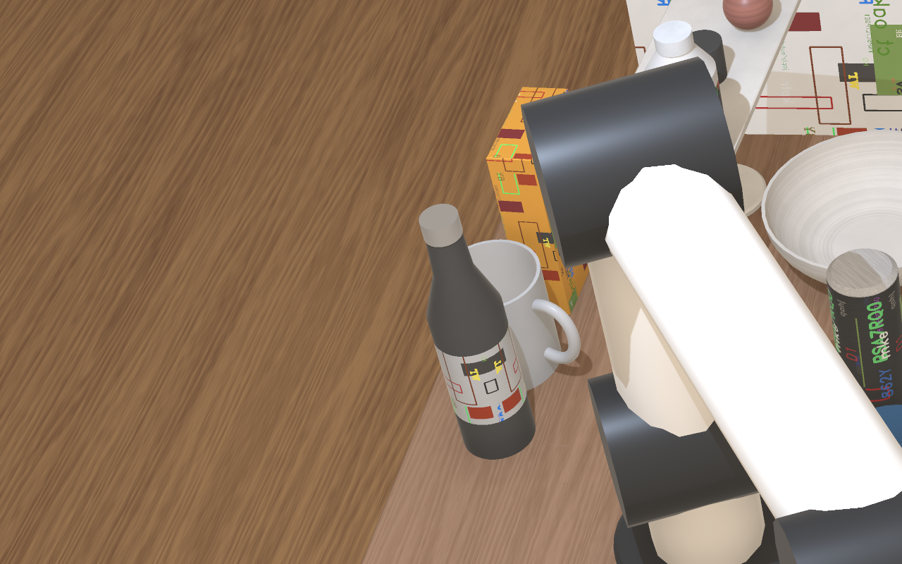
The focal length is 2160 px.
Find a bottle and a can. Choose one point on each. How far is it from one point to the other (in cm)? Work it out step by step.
Bottle: at (474, 343), depth ≈ 165.0 cm
Can: at (868, 321), depth ≈ 160.9 cm
Difference across the image ≈ 29.3 cm
Depth difference = 165.0 - 160.9 = 4.1 cm
Distance = √(difference across the image² + depth difference²) = √(29.3² + 4.1²) = 29.6 cm
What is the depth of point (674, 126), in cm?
132.2
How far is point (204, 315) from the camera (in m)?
3.044
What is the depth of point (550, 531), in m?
1.662
